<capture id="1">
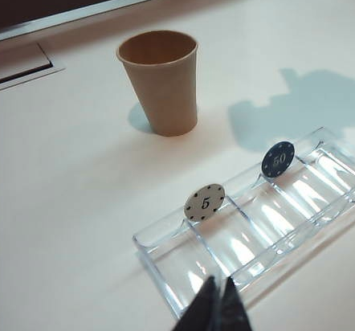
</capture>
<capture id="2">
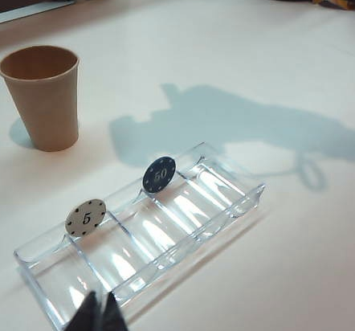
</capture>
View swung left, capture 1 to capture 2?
No.
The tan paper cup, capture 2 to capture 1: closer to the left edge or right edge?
Right edge.
